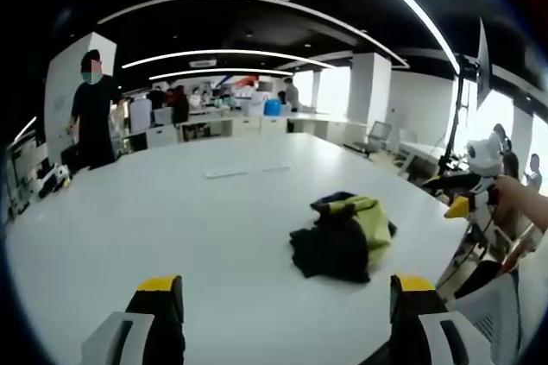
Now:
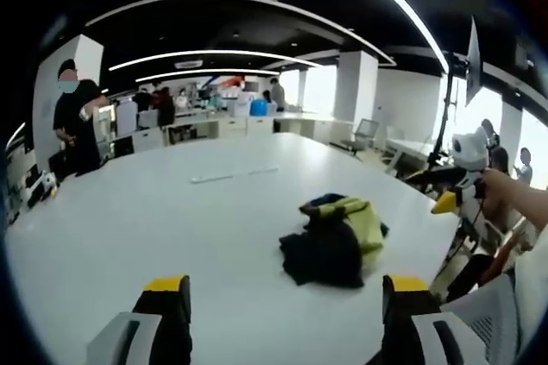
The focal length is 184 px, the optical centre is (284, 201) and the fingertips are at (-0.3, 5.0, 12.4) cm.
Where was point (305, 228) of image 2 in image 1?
[315, 223]
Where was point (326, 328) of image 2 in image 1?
[331, 321]
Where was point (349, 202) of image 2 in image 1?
[359, 200]
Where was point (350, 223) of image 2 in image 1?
[359, 219]
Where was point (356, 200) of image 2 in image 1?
[365, 198]
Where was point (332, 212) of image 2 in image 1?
[342, 209]
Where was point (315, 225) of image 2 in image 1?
[325, 221]
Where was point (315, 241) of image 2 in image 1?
[325, 237]
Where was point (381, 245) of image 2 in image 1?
[387, 243]
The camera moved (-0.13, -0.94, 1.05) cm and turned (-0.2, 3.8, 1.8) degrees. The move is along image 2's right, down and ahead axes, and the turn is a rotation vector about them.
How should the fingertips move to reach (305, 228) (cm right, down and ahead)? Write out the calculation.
In image 1: (315, 223)
Lens distortion: small
Without the rotation = (315, 223) rotated by (0.2, -3.8, -1.8) degrees = (303, 221)
Disparity in y = 221 − 228 = -7 px, too small to triangulate
Estimated depth ≈ 33.3 cm
Right of the camera = (x − centre x) × depth / focal length = (305 − 284) × 33.3 / 184 = 3.8 cm
Down from the camera = (y − centre y) × depth / focal length = (228 − 201) × 33.3 / 184 = 4.9 cm
Offset = (right, down, depth) − fingertips = (3.8, 4.9, 33.3) − (-0.3, 5.0, 12.4) = (4.1, -0.1, 20.9) cm
If I closed now, would that point be between the fingertips? no
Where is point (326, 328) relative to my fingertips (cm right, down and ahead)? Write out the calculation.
In image 1: (331, 321)
Lens distortion: too large to triangulate
Estimated depth ≈ 19.3 cm
Right of the camera ≈ 5.6 cm
Down from the camera ≈ 16.6 cm
Offset = (right, down, depth) − fingertips = (5.6, 16.6, 19.3) − (-0.3, 5.0, 12.4) = (5.9, 11.6, 6.9) cm
If I closed now, would that point be between the fingertips? no
